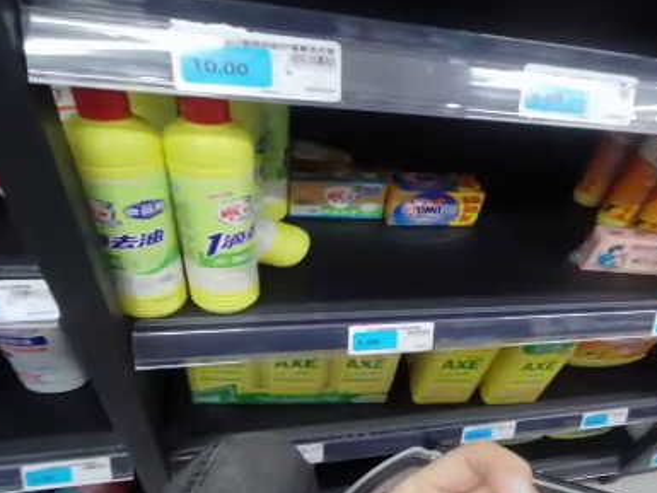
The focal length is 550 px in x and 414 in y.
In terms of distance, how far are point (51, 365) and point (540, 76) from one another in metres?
0.65

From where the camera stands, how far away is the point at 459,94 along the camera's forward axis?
311 millimetres

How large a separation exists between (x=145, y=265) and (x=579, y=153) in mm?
605

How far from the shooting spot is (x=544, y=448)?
1026 mm

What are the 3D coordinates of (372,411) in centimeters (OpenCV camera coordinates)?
(6.3, 31.3, 77.1)

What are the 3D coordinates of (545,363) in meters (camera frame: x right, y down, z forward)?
(0.274, 0.197, 0.645)

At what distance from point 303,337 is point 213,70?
70.6cm

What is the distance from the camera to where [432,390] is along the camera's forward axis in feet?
2.34

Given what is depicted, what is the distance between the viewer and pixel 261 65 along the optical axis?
0.975ft

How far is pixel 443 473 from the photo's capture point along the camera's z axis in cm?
18.2

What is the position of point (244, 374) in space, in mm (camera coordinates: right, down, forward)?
(-95, 201, 670)

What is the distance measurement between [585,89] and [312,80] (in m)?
0.16

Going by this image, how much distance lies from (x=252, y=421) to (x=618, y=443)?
0.71m

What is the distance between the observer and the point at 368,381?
682 millimetres

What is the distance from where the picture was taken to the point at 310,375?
67.6cm

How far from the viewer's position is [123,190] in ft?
1.28

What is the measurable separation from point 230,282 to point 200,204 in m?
0.09

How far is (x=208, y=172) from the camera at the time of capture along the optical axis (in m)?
0.39
